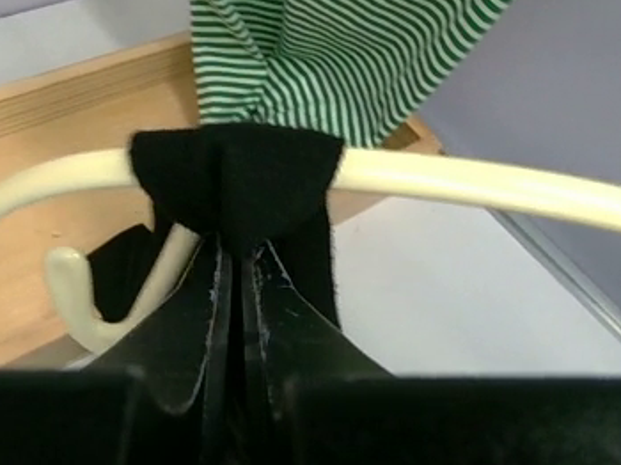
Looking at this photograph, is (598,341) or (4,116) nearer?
(4,116)

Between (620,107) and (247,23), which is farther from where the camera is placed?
(620,107)

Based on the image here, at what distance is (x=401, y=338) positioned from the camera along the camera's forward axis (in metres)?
0.595

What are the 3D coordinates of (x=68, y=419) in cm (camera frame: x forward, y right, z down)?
(3.2, -1.1, 0.9)

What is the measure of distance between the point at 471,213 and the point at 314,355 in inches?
24.91

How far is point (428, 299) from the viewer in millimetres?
625

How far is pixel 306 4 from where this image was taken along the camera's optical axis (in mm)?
556

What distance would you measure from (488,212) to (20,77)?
0.482 metres

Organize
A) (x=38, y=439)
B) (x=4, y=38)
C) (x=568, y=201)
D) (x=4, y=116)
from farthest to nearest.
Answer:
(x=4, y=38), (x=4, y=116), (x=568, y=201), (x=38, y=439)

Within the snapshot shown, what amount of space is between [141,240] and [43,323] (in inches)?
3.79

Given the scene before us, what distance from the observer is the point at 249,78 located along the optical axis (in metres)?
0.615

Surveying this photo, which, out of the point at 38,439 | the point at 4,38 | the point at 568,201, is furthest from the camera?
the point at 4,38

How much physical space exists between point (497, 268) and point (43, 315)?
405 millimetres

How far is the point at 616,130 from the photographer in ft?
2.161

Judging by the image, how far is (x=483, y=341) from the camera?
2.018ft

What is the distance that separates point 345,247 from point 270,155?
50.1cm

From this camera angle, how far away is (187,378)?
7.5cm

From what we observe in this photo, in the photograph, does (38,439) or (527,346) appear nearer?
(38,439)

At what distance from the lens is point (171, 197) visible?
13.5 centimetres

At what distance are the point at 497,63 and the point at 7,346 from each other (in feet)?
1.773

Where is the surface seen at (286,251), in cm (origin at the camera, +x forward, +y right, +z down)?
(14.0, -0.5, 0.4)

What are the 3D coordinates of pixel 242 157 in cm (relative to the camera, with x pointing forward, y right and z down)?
(13.2, -1.3, -1.5)

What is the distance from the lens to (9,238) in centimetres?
54.0
